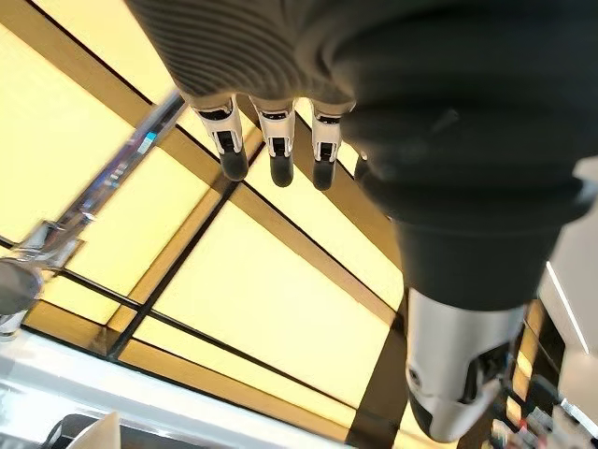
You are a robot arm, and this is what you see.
estimated depth of point (222, 84) = 8 cm
camera-to-point (427, 248) distance = 6 cm
point (326, 183) camera range = 20 cm
point (244, 93)/point (282, 166) closer to camera = point (244, 93)
